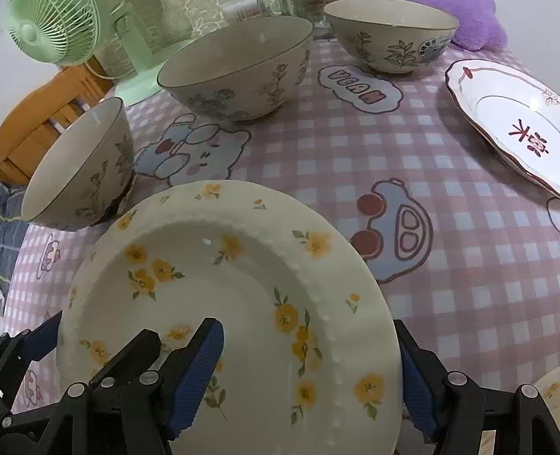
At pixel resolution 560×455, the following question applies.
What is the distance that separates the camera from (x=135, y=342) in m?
0.12

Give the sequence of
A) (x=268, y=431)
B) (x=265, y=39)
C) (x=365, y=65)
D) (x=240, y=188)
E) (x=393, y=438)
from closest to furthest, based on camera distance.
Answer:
(x=393, y=438) → (x=268, y=431) → (x=240, y=188) → (x=265, y=39) → (x=365, y=65)

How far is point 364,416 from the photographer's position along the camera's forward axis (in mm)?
75

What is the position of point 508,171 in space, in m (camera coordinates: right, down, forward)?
(0.165, -0.047, 0.144)

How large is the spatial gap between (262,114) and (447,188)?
14.4cm

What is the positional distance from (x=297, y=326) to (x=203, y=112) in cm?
16.0

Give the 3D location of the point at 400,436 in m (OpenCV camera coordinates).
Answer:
(0.056, 0.099, 0.090)

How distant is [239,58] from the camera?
0.701 feet

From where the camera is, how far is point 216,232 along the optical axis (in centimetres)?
13.3

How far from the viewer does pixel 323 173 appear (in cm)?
17.5

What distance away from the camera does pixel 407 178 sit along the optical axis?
15.9 cm

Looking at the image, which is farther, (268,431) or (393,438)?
(268,431)

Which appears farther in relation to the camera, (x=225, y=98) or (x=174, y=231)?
(x=225, y=98)

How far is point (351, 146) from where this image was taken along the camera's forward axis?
0.597 feet

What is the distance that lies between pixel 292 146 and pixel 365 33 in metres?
0.11

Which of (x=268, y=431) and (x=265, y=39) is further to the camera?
(x=265, y=39)

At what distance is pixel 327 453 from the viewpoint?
0.232 feet

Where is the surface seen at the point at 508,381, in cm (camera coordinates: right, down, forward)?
(11.8, 7.8, 8.5)

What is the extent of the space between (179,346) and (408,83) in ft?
0.92

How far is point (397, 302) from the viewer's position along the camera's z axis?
0.409 feet

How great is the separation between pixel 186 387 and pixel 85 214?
158mm

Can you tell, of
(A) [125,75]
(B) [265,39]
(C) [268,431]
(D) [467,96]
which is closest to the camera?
(C) [268,431]

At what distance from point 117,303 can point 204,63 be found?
0.21 meters
